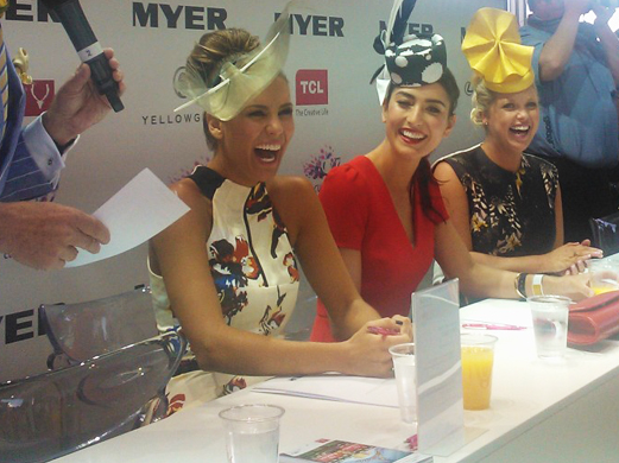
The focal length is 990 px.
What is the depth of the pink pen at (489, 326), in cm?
212.5
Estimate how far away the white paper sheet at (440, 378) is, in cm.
131.2
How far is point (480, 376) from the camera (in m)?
1.524
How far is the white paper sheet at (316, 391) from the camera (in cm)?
169.5
